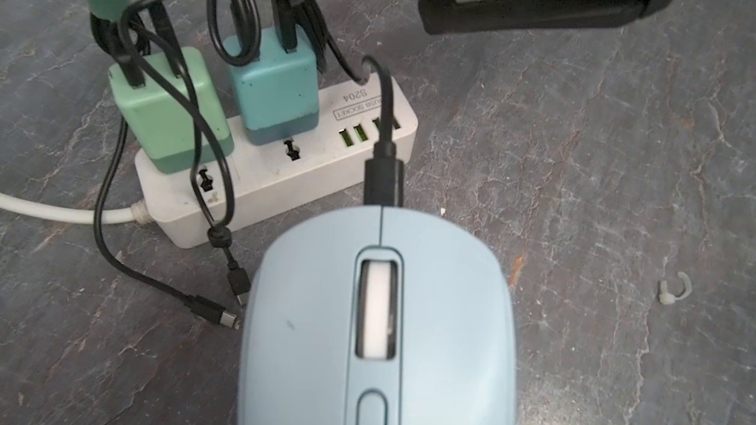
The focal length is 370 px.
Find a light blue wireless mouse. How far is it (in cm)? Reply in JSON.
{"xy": [377, 387], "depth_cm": 6.9}
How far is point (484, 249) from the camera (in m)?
0.09
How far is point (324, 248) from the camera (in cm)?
8.1
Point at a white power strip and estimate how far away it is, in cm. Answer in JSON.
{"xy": [275, 182], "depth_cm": 19.8}
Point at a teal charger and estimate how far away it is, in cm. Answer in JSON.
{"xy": [275, 84], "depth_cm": 17.2}
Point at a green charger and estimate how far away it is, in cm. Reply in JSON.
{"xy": [159, 120], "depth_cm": 16.3}
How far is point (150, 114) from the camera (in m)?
0.16
